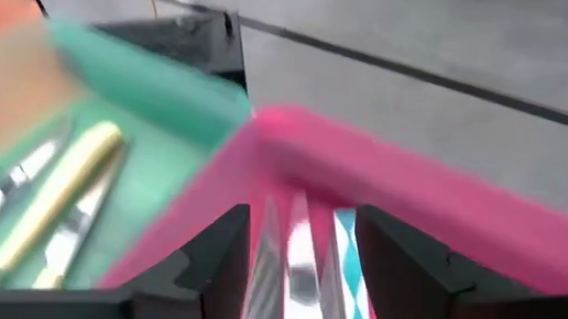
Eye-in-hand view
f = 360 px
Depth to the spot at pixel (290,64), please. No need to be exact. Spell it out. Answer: One hundred seventy-one centimetres.
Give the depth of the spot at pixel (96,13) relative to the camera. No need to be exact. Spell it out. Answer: Two hundred eight centimetres.
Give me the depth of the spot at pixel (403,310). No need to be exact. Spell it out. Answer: Eight centimetres.
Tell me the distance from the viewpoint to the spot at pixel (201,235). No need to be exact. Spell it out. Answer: Eight centimetres.
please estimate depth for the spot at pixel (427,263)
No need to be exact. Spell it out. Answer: Seven centimetres.
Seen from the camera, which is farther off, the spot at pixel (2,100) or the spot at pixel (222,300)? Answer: The spot at pixel (2,100).
